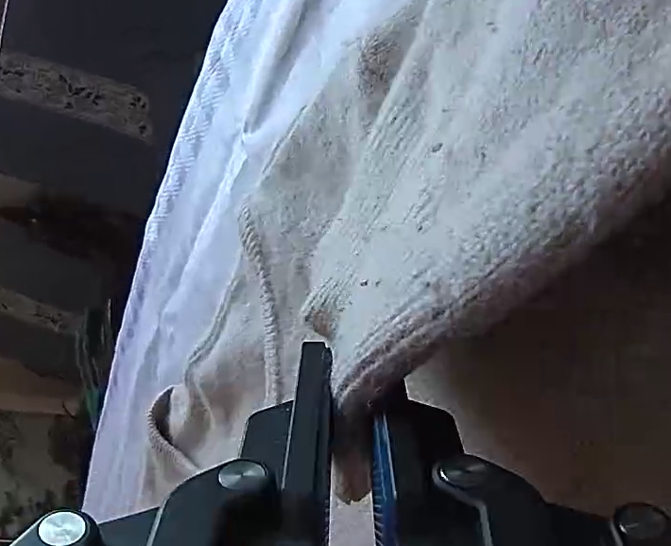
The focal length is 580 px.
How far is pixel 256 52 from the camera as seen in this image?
0.283 meters

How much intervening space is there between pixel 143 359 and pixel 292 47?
0.275m

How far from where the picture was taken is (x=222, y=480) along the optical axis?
82 mm

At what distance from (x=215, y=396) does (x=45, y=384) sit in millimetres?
2101

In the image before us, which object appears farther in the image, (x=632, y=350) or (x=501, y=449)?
(x=501, y=449)

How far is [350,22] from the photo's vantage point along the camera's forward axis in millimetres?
196

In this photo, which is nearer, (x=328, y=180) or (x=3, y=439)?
(x=328, y=180)

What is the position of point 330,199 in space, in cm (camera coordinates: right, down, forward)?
(-0.2, -2.4, 19.0)

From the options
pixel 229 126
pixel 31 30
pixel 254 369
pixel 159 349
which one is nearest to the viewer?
pixel 254 369

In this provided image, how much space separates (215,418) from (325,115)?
0.495ft

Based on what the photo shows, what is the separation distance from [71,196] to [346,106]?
4.323 feet

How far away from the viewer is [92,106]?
1.168 metres

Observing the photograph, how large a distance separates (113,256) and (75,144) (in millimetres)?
339

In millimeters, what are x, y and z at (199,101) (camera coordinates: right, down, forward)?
(-88, -109, 357)

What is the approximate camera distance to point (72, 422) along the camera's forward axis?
2018 mm

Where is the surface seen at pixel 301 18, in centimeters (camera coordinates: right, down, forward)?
(-1.6, -11.2, 24.1)

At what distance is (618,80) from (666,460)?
0.070m

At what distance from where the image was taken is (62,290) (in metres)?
1.503

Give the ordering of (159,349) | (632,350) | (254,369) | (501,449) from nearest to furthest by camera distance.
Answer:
(632,350) < (501,449) < (254,369) < (159,349)

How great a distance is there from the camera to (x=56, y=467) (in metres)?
1.906

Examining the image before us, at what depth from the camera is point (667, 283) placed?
0.097 m

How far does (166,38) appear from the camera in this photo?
1.067 meters

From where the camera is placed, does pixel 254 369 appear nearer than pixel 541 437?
No
